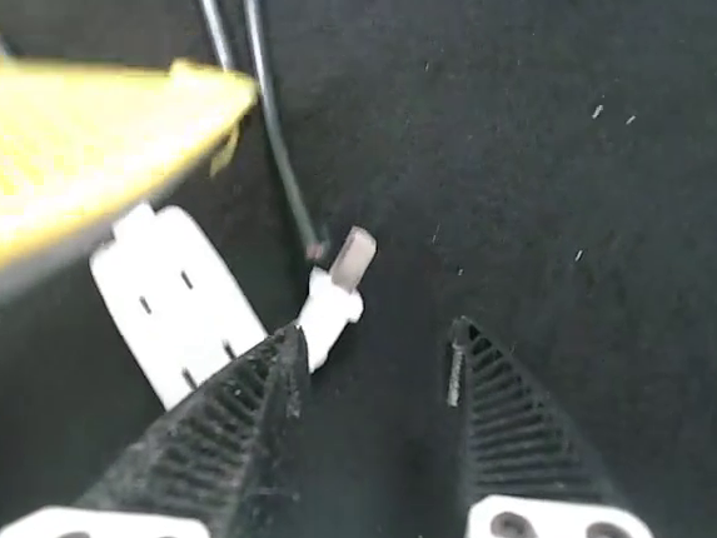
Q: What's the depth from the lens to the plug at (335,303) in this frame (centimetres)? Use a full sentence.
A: The plug at (335,303) appears at a camera distance of 16.2 cm.
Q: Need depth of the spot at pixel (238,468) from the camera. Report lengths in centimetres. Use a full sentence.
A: The spot at pixel (238,468) sits 8.7 cm from the camera.
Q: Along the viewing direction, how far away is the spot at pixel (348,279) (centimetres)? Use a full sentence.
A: The distance between the lens and the spot at pixel (348,279) is 16.3 cm.
